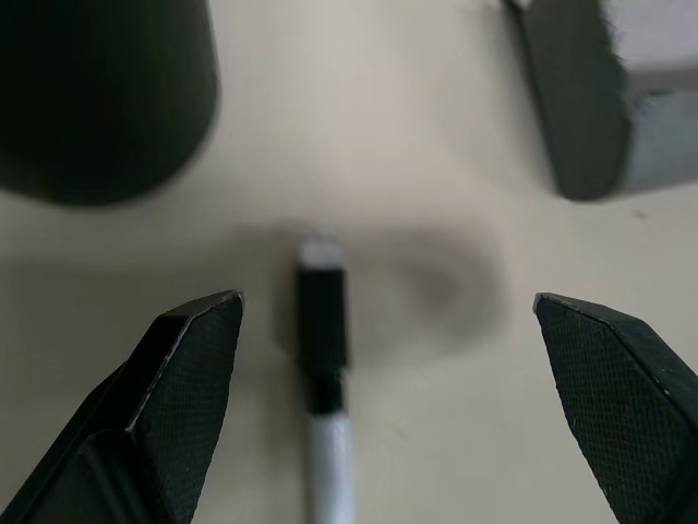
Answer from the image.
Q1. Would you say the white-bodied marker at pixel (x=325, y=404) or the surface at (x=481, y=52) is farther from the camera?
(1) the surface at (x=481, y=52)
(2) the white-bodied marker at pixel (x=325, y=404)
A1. 1

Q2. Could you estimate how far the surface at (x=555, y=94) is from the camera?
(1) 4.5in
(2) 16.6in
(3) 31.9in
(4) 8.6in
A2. 1

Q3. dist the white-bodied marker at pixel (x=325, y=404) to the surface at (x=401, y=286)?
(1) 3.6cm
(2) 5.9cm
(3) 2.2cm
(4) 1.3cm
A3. 1

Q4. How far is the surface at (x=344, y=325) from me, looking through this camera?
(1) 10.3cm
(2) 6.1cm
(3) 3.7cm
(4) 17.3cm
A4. 1

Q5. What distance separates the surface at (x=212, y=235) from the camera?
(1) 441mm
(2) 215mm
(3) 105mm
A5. 3

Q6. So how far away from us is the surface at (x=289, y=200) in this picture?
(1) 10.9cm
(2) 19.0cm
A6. 1

